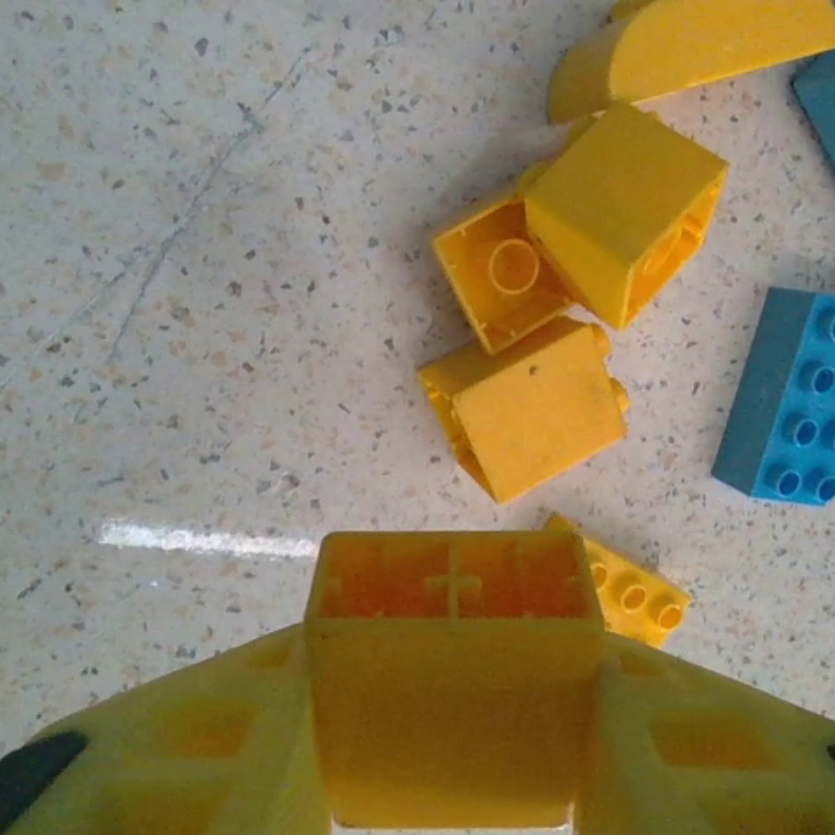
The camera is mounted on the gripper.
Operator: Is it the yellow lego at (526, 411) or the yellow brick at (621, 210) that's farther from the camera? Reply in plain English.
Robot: From the camera's viewpoint, the farther of the yellow lego at (526, 411) and the yellow brick at (621, 210) is the yellow lego.
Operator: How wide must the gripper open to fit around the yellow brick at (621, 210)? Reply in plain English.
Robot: The real-world width of the yellow brick at (621, 210) is close to 3.8 centimetres.
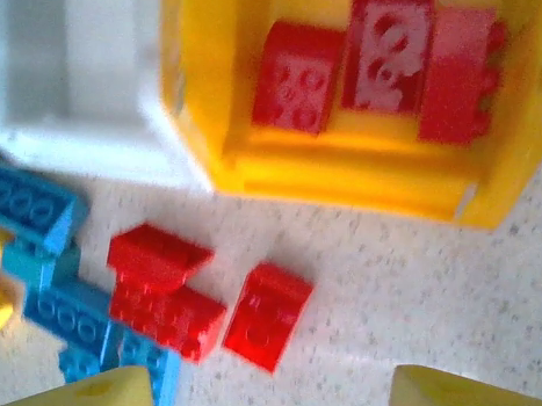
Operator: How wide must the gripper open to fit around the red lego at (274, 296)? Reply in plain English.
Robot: The real-world width of the red lego at (274, 296) is close to 3.0 centimetres.
